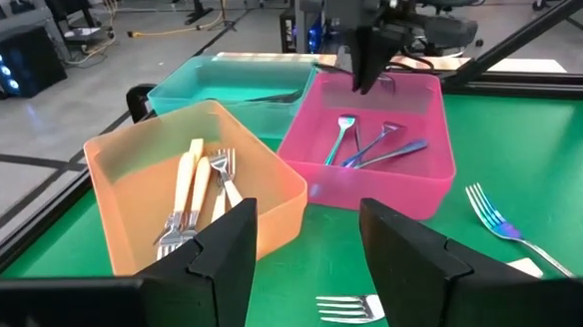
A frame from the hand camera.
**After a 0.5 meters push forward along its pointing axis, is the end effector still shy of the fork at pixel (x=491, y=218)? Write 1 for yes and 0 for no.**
0

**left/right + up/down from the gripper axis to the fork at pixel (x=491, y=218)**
right 21.8 centimeters / down 12.5 centimeters

